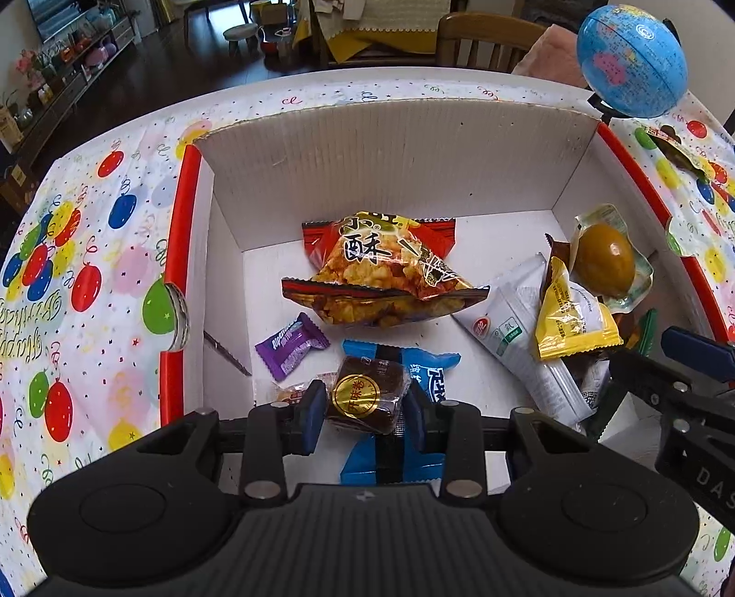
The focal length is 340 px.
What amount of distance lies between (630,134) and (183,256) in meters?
0.540

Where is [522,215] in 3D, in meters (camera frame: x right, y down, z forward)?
(0.135, -0.077, 0.263)

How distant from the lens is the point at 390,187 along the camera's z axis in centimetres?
21.8

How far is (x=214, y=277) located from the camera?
0.167 meters

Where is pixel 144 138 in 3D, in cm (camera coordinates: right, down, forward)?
(-26.5, -20.3, 31.8)

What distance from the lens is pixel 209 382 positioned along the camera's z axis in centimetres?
13.3

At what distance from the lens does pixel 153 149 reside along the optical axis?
307 mm

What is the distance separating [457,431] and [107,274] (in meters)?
0.296

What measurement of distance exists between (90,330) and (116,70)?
3.668 m

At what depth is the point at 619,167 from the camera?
6.73 inches

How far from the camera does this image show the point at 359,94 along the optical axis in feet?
1.117

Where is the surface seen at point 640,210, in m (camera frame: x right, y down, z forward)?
(0.179, -0.062, 0.162)

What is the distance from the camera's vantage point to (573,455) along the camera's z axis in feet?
0.206

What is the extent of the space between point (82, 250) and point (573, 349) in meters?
0.396

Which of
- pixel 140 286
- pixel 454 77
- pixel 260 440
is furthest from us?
pixel 454 77

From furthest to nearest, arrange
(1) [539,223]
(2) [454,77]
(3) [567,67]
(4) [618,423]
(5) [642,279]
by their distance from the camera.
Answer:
(3) [567,67] > (2) [454,77] > (1) [539,223] > (4) [618,423] > (5) [642,279]

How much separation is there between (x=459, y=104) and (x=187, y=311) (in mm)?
178

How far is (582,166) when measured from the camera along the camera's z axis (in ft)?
0.690

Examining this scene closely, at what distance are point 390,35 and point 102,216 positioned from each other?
1731mm

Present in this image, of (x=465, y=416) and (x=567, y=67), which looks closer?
(x=465, y=416)

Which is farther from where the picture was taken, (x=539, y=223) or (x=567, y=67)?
(x=567, y=67)

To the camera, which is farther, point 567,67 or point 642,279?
point 567,67

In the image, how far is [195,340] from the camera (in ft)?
0.404
